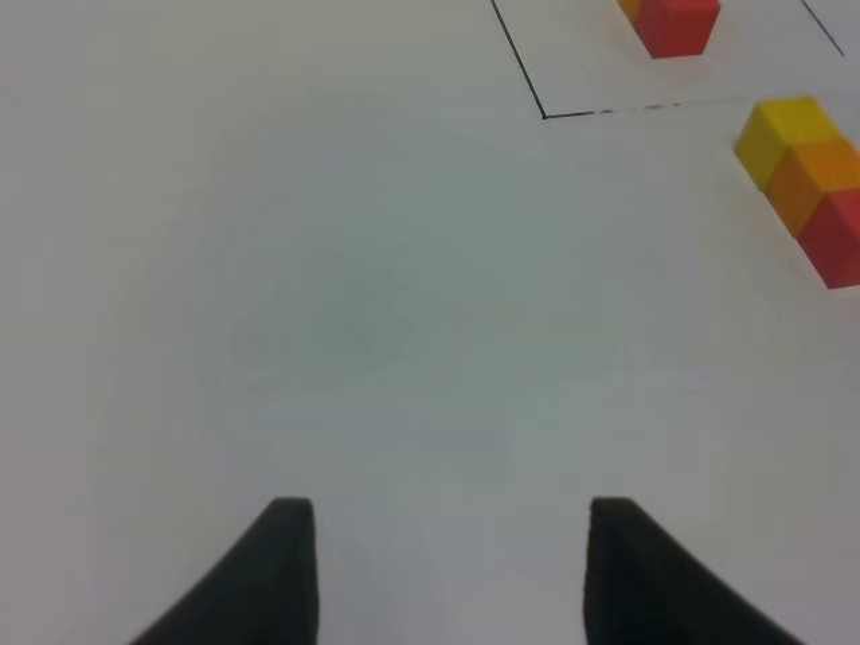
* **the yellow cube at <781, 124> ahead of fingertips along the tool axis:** 0.399 metres
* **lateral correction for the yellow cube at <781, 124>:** right by 0.206 metres
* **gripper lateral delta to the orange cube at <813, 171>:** right by 0.214 metres
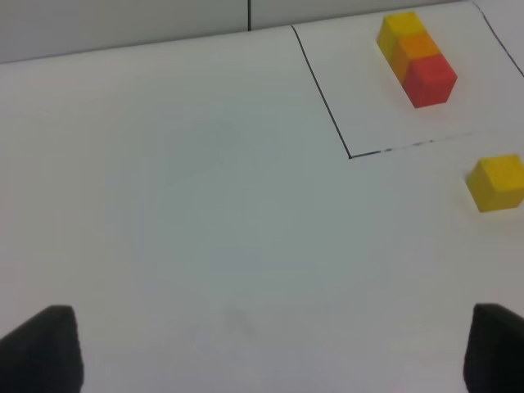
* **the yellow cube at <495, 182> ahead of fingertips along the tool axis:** 0.338 metres
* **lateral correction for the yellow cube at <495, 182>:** right by 0.215 metres
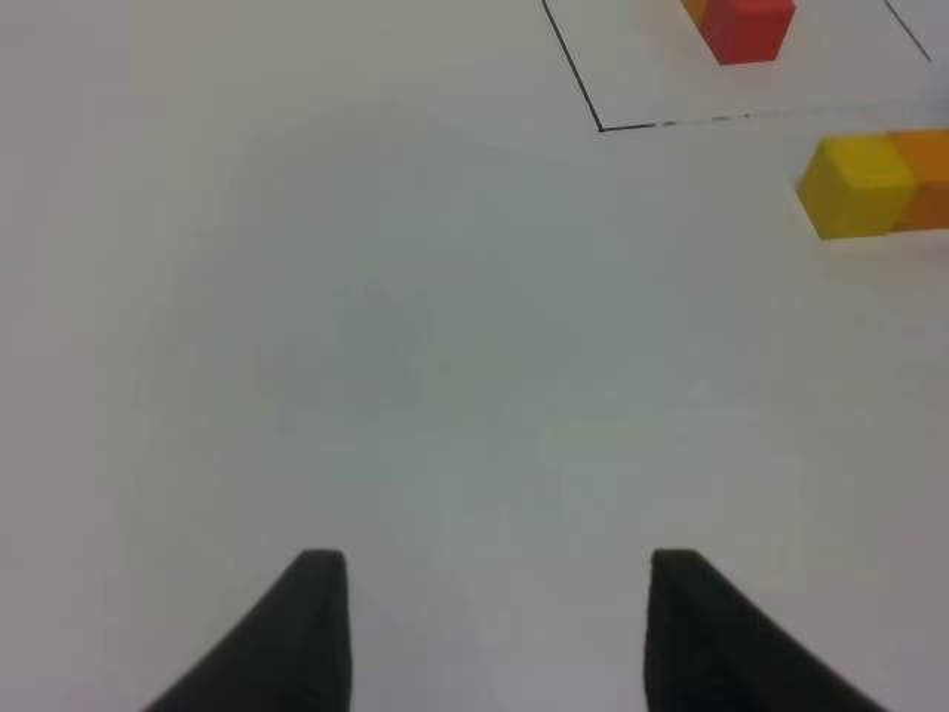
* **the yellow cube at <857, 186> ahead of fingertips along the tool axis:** 0.370 metres
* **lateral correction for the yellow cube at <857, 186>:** right by 0.195 metres
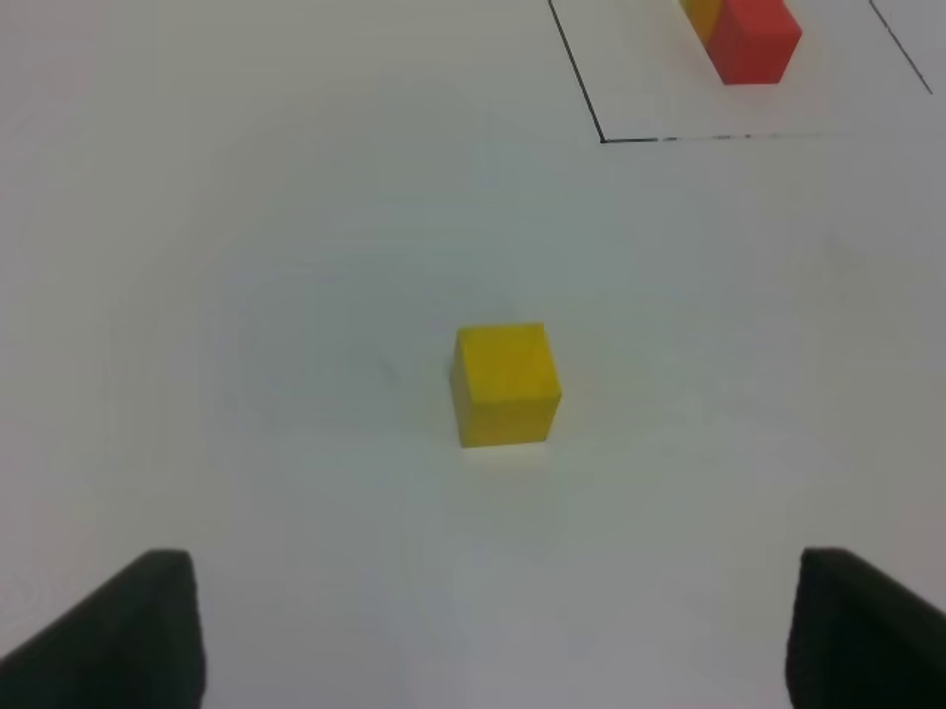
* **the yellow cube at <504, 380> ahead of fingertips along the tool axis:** 0.240 metres
